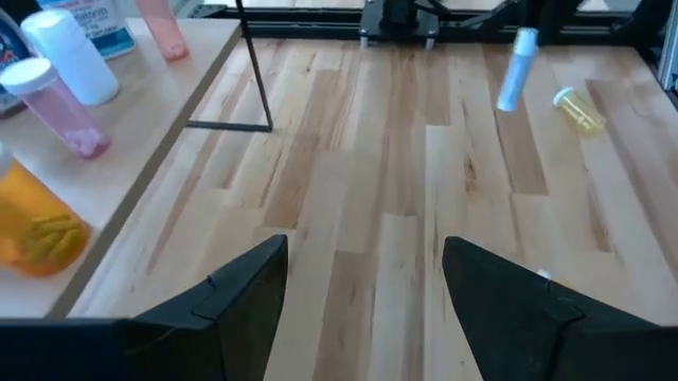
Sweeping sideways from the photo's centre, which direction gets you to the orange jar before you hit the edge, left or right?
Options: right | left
left
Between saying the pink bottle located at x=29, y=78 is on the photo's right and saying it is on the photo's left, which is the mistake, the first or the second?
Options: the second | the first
the first
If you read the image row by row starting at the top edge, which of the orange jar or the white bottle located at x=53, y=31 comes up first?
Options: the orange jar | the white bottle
the white bottle
